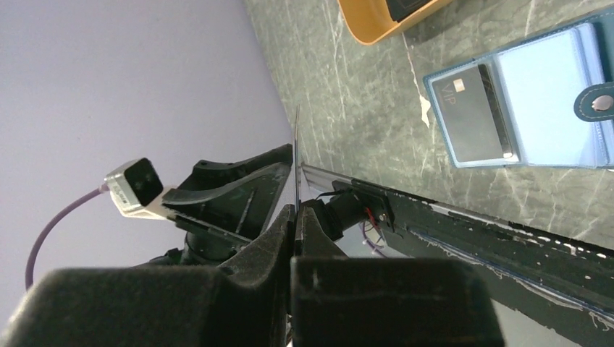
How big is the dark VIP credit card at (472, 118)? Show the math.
Real size ≈ 8.5 cm
Opposite edges: (458, 72), (486, 159)
Size in pixels = √((486 − 458)² + (159 − 72)²) = 91 px
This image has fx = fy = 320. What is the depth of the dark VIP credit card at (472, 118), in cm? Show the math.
Distance from the camera = focal length × real size / size in pixels = 320 × 8.5 / 91 = 29.9 cm
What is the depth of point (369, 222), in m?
0.609
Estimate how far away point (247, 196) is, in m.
0.290
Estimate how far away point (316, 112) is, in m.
0.637
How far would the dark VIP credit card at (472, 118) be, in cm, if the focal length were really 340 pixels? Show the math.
Distance from the camera = focal length × real size / size in pixels = 340 × 8.5 / 91 = 31.8 cm
